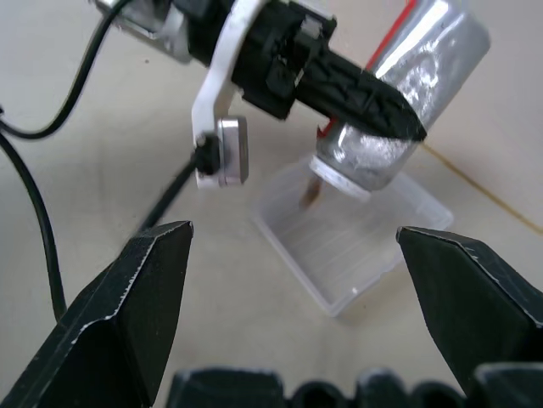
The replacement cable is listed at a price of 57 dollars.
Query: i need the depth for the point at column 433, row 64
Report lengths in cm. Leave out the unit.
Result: 17.7
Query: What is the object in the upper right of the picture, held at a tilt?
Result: It is a clear, shiny cylindrical container with red markings and a white rim.
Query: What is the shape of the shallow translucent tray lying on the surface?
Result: Rectangular
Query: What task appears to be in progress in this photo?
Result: Pouring contents into a tray
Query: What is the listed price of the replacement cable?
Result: 57 dollars
